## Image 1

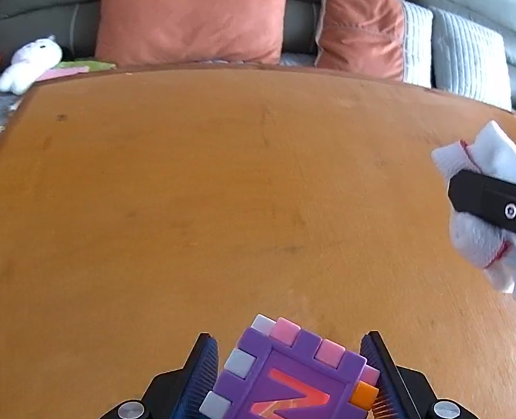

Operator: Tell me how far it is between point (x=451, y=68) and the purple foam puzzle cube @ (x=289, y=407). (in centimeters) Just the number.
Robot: 125.0
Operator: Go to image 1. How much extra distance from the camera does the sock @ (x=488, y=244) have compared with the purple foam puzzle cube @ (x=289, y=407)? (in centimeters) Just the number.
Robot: 2.8
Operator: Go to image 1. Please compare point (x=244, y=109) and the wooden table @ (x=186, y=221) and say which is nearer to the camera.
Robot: wooden table @ (x=186, y=221)
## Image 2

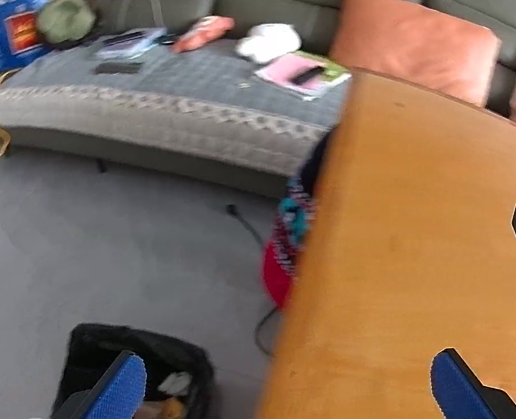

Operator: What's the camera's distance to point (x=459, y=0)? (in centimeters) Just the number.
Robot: 98.7
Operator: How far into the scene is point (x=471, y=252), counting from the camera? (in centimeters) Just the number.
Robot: 27.5
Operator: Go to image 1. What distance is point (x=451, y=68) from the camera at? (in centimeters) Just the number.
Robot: 100.4
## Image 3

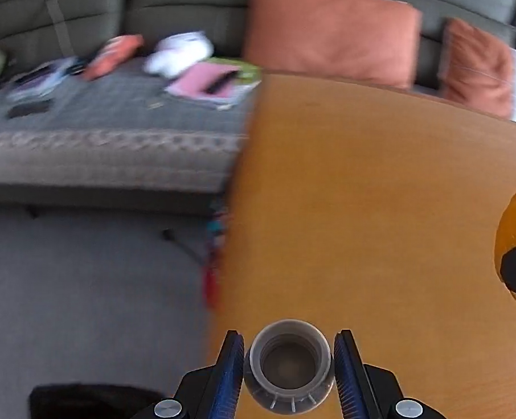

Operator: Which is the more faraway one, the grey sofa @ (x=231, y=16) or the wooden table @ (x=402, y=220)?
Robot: grey sofa
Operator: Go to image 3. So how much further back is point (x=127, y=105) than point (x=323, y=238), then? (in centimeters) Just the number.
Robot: 61.5
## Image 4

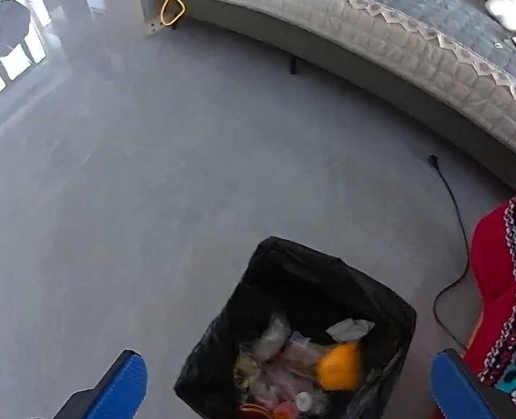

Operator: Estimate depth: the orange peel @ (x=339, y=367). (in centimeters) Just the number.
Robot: 63.7
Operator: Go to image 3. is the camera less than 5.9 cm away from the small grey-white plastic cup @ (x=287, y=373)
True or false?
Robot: False.
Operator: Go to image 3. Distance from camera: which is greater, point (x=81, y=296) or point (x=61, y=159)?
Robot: point (x=81, y=296)
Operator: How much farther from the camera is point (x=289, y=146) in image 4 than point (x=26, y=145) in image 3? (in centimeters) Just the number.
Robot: 22.5
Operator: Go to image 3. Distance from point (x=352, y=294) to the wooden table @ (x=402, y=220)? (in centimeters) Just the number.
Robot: 9.5
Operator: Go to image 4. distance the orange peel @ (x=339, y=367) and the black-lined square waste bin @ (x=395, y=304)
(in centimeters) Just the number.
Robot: 19.3
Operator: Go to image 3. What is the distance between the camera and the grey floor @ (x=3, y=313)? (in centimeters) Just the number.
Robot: 89.8
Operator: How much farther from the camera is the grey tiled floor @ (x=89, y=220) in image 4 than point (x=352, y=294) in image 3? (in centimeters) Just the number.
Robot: 70.5
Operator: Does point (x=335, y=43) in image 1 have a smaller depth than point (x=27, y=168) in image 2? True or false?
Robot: True.
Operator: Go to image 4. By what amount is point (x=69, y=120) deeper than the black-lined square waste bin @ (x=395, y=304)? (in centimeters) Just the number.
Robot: 63.9
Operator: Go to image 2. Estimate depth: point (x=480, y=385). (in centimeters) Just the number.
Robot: 7.3
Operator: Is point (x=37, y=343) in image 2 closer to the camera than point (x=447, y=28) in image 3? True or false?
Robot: True.
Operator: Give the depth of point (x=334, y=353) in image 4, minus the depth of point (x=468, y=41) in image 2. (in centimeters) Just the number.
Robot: -26.2
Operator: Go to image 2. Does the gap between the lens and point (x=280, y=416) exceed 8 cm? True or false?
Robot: True.
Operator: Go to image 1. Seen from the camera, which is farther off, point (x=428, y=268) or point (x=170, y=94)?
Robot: point (x=170, y=94)
